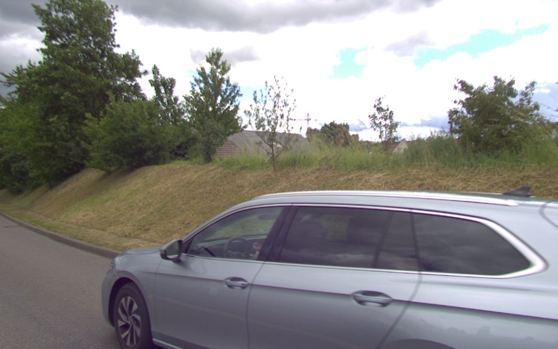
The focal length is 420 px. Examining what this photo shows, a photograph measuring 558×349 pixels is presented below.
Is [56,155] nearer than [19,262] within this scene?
No

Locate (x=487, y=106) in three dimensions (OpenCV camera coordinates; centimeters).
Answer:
(426, -135, 851)

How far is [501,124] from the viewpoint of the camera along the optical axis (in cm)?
843

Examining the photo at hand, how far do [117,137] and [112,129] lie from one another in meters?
0.58

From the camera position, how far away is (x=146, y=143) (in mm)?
20630

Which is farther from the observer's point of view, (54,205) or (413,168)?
(54,205)

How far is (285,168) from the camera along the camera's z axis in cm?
1231

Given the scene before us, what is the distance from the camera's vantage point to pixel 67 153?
87.1 feet

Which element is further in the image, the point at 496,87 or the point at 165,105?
the point at 165,105

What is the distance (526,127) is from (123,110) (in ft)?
59.5

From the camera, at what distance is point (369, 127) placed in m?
10.9

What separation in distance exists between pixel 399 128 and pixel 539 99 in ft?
10.6

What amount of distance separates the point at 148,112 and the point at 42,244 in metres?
11.3

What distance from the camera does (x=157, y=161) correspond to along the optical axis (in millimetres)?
23144

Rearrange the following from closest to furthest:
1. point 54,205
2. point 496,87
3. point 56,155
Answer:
point 496,87 → point 54,205 → point 56,155

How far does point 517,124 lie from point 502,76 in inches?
45.6

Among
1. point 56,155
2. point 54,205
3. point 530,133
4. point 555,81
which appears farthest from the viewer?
point 56,155

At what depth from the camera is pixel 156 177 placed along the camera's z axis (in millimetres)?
17763

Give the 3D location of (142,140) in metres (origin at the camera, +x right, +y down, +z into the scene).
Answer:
(-6.76, -1.62, 20.78)

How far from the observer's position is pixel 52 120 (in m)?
26.2

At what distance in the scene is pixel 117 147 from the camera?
68.5 ft

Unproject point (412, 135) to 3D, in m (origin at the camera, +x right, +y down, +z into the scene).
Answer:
(2.98, -0.84, 9.31)

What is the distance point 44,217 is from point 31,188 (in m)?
14.2
